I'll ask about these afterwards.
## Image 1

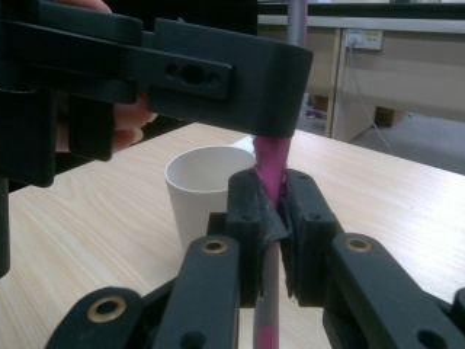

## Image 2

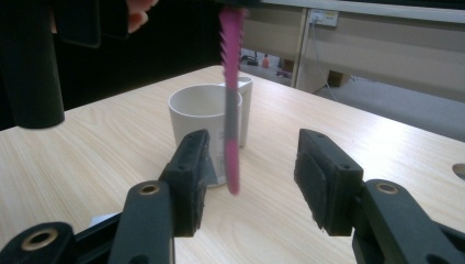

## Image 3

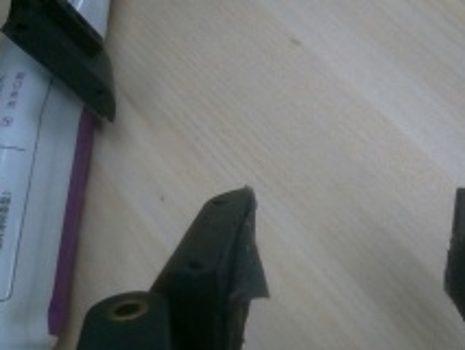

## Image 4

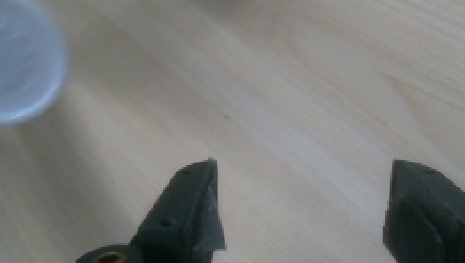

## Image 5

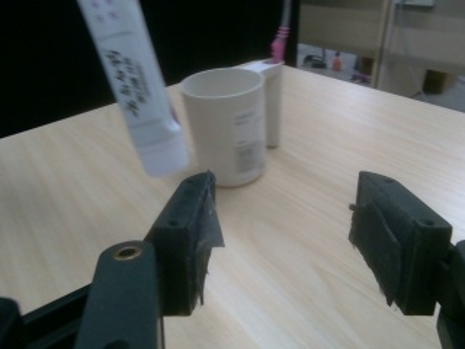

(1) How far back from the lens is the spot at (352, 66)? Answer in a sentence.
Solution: The camera is 2254 millimeters from the spot at (352, 66).
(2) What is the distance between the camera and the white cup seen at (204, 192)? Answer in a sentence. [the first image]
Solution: The white cup seen at (204, 192) sits about 221 millimeters away.
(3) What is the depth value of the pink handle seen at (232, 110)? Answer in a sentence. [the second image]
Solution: Its depth is about 131 millimeters.
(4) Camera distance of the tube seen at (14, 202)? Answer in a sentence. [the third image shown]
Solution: I'd estimate 147 millimeters.
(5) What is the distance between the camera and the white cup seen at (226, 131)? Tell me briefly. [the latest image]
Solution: About 274 millimeters.
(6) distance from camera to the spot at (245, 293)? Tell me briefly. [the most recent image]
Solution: Roughly 217 millimeters from the viewpoint.
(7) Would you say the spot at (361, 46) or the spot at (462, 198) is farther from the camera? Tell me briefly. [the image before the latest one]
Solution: Probably the spot at (361, 46).
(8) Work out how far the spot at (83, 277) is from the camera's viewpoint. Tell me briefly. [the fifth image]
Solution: 245 millimeters from the camera.
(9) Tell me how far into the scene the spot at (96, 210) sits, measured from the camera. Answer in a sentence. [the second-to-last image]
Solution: Its depth is about 192 millimeters.
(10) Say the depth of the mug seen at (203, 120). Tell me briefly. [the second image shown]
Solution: Looks like 217 millimeters.
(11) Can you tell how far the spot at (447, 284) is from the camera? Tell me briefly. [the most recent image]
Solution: Depth: 66 millimeters.
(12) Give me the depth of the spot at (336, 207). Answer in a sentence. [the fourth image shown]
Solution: The spot at (336, 207) sits about 161 millimeters away.
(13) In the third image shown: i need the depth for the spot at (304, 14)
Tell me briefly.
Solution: Depth: 171 millimeters.
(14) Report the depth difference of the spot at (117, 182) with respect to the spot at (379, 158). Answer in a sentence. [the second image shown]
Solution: That's about -43 millimeters.
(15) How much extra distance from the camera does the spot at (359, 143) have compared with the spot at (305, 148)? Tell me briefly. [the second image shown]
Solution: Roughly 254 millimeters.
